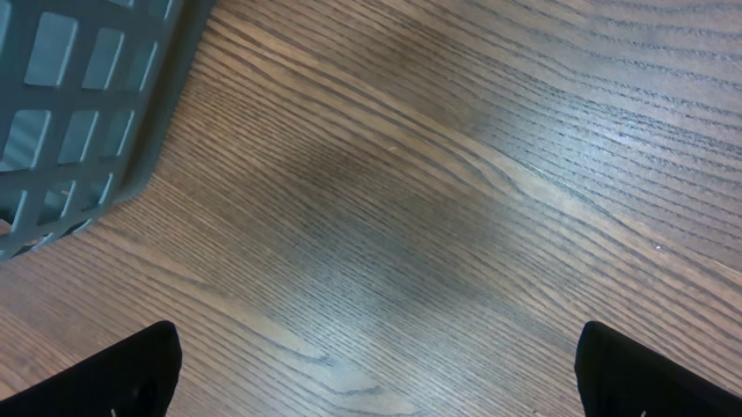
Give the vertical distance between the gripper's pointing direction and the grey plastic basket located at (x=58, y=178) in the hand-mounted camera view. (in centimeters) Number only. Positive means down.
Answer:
-1.2
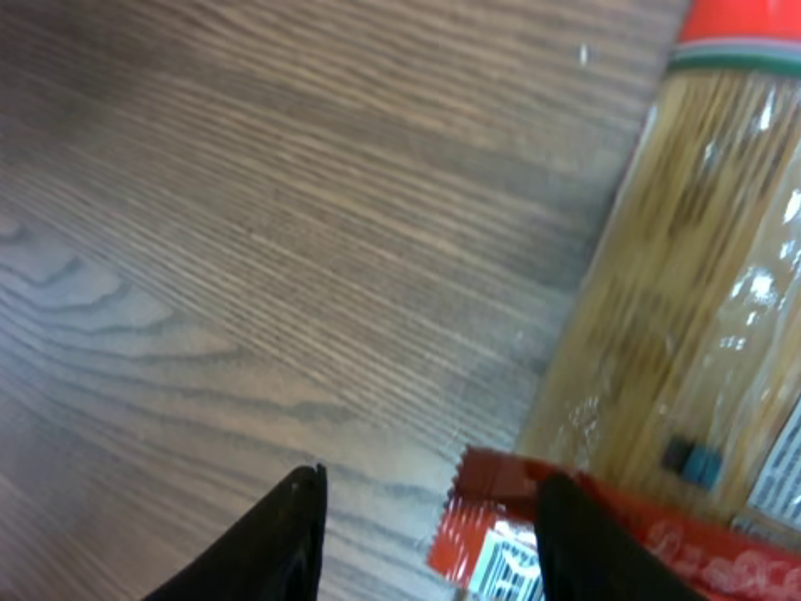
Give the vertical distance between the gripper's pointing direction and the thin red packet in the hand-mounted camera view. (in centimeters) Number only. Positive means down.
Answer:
1.4
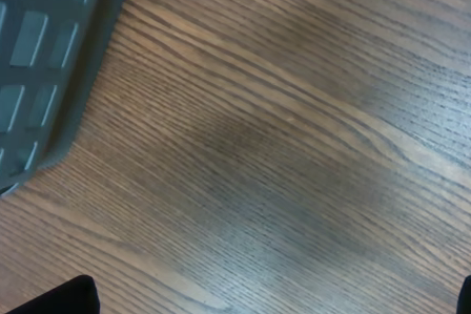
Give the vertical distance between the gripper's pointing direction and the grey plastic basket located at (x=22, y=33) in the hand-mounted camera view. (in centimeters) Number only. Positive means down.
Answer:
-6.2
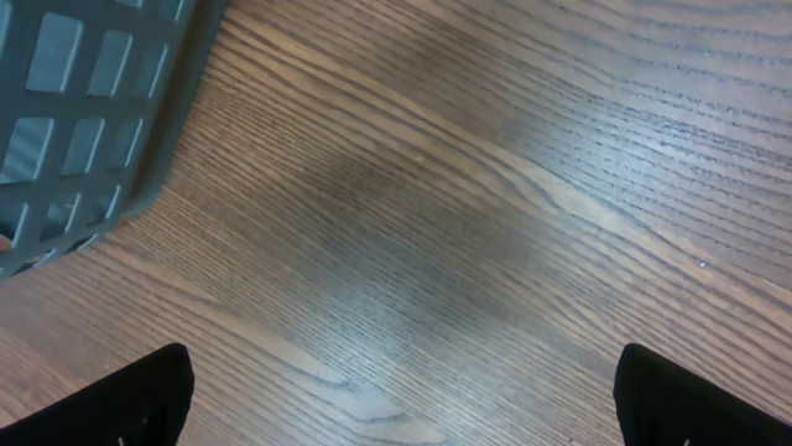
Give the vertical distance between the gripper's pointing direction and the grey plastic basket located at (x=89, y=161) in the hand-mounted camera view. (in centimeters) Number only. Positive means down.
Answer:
-2.0
